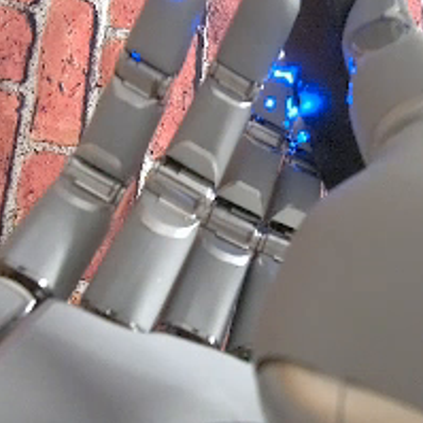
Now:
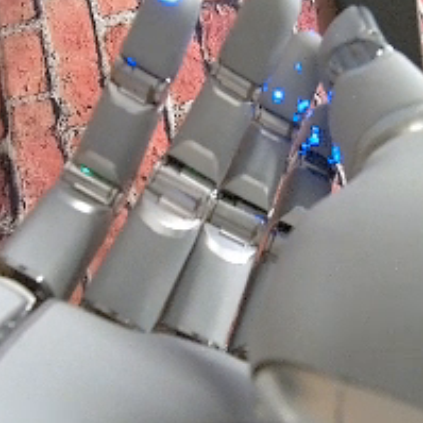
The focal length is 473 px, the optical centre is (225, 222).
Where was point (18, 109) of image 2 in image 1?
out of view
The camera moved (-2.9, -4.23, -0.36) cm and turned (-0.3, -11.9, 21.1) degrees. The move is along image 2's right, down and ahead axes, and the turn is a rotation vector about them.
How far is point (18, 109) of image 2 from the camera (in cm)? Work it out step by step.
In image 1: out of view, so can't triangulate
Estimated depth ≈ 60.3 cm
